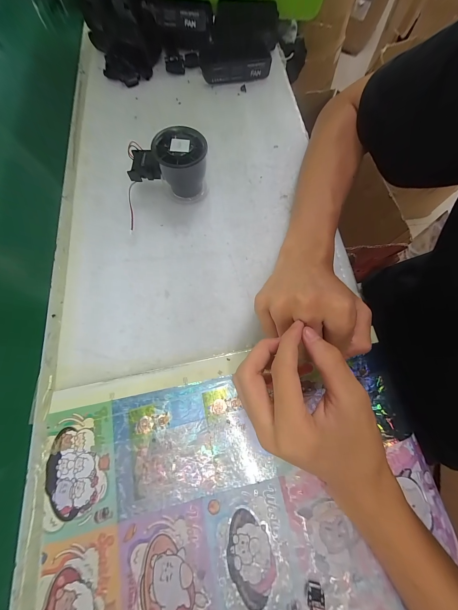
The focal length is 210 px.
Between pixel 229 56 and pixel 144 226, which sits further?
pixel 229 56

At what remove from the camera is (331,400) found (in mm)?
137

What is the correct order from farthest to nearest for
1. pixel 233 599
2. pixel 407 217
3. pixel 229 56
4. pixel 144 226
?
1. pixel 407 217
2. pixel 229 56
3. pixel 144 226
4. pixel 233 599

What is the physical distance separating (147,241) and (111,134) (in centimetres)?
19.1

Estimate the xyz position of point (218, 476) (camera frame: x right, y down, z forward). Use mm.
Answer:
(-9, 148, 182)

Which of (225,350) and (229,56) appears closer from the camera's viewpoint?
(225,350)

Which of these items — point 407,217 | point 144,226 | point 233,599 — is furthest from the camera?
point 407,217

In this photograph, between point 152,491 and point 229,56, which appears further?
point 229,56

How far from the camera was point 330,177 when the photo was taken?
243 millimetres

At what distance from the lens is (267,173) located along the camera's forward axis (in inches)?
11.51

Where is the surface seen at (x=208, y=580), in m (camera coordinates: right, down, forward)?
(-0.015, 0.211, 0.161)

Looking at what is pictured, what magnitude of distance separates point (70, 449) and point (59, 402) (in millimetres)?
40

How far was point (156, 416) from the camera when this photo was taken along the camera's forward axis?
193 mm

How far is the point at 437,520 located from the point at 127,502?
0.265 m

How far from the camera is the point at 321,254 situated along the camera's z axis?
203 millimetres

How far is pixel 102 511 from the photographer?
0.559 feet

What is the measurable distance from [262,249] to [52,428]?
26.9 centimetres

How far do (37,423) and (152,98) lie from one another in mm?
447

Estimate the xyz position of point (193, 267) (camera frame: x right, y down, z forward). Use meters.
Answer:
(-0.040, -0.043, 0.247)

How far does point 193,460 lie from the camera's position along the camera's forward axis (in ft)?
0.609

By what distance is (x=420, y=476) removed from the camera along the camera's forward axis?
18.9 cm

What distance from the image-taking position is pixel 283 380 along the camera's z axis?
5.18 inches

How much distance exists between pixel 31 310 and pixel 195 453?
113.2 centimetres
